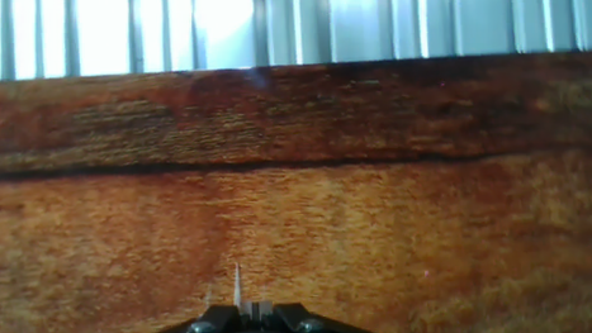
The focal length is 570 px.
[request] From where this photo was taken, how far away is the point at x=62, y=286?
[reply] 34.9 centimetres
[request] For this image, determine the depth of the point at x=65, y=22.
[reply] 35.6 centimetres
[request] At what distance from the camera does the point at x=335, y=20 appear?
[reply] 36.7 centimetres
[request] Quick one: depth of the point at x=401, y=51?
[reply] 36.8 centimetres
[request] How far into the scene is the point at x=482, y=198, counting from the camera?
[reply] 36.7 centimetres
